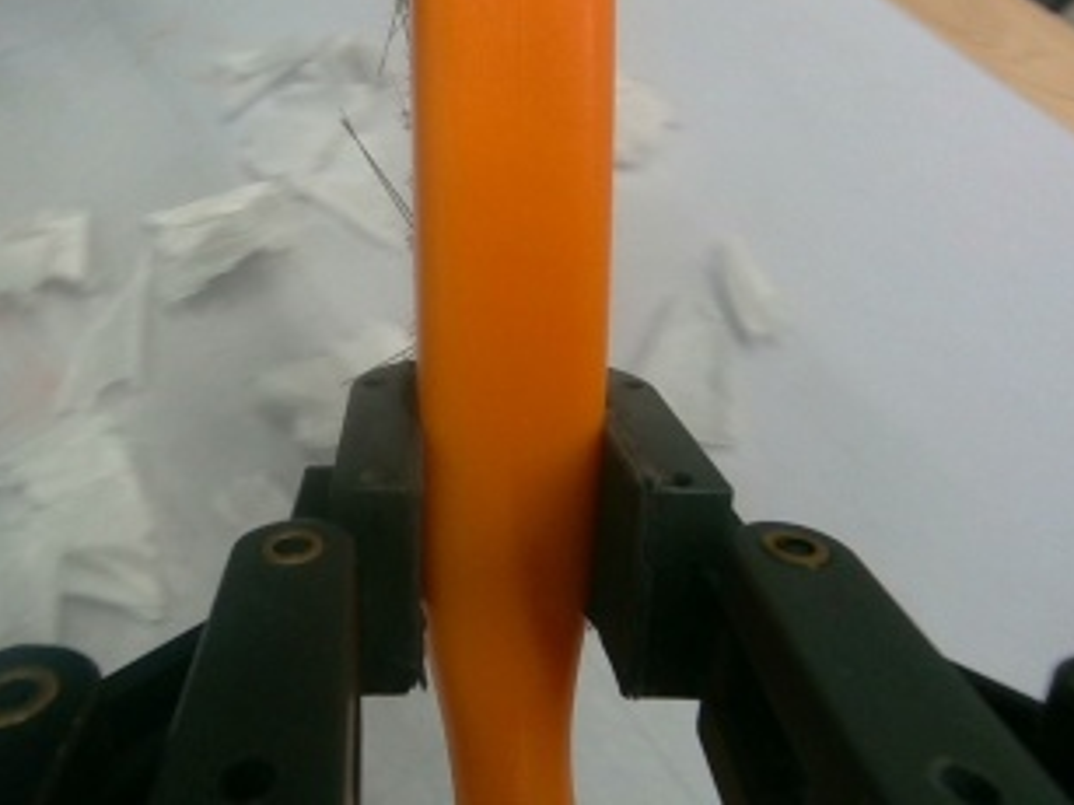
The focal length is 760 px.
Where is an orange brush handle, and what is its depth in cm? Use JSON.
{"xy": [516, 33], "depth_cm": 7.8}
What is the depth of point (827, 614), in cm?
6.2
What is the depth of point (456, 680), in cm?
9.5
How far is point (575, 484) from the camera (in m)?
0.089
